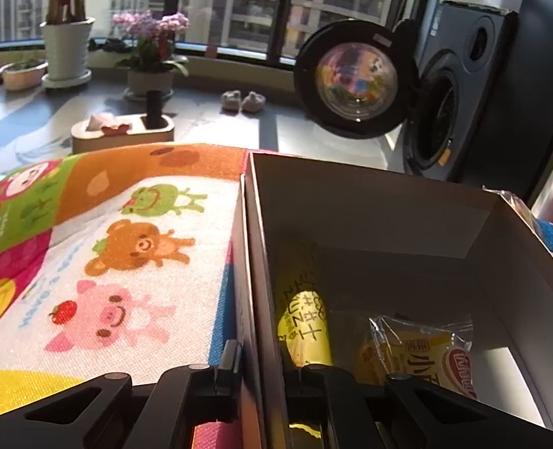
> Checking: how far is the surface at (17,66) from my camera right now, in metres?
approx. 2.005 metres
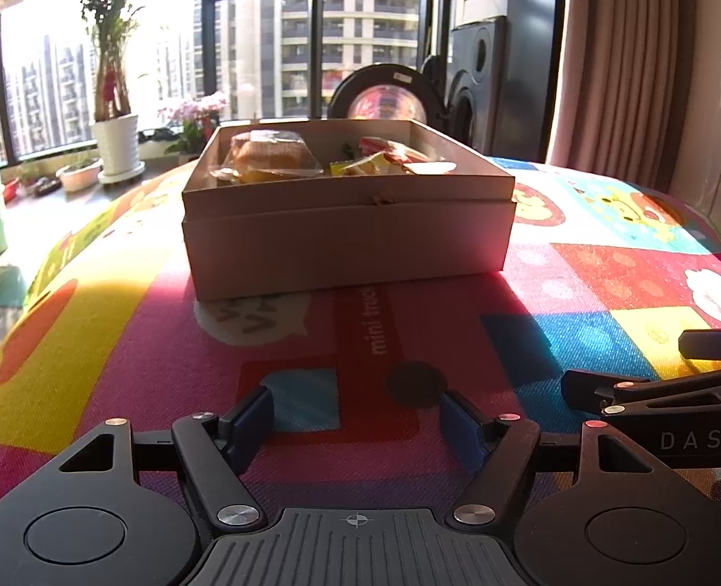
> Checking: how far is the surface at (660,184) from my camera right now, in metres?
approx. 0.681 metres
